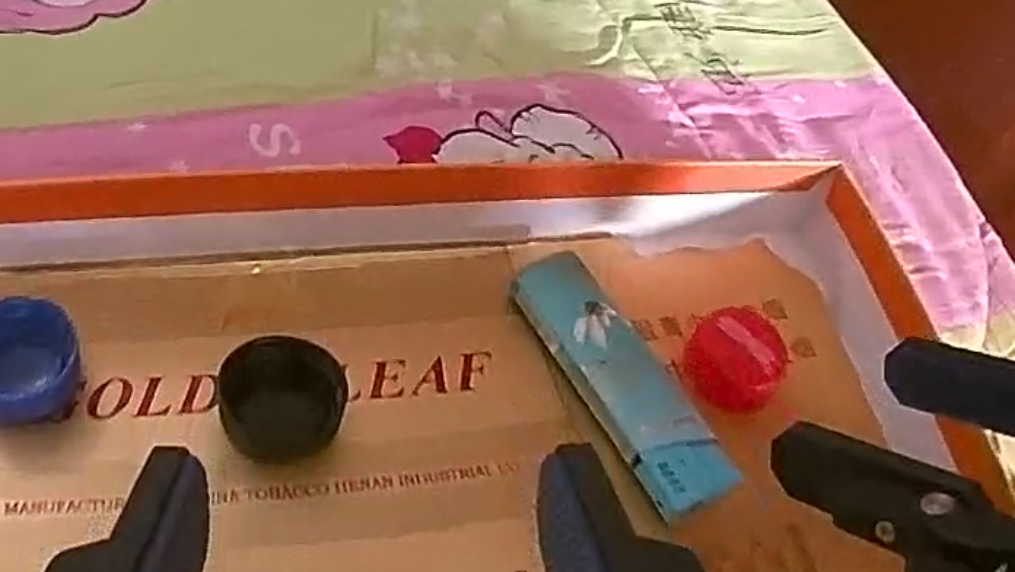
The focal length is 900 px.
(1) Which direction, right or left, must x grow across the image so that the red ribbed plastic bottle cap at pixel [740, 359] gets a smaller x than the black round plastic bottle cap at pixel [283, 396]?
Solution: left
(2) Imagine wiping the image blank with a sideways stroke beginning at the left border. Does the shallow orange-rimmed cardboard tray at pixel [331, 188] vanish ahead of the centre point?
Solution: yes
(3) Knock the red ribbed plastic bottle cap at pixel [740, 359] into the black round plastic bottle cap at pixel [283, 396]: which way does the black round plastic bottle cap at pixel [283, 396] go on camera, right or left?
Solution: left
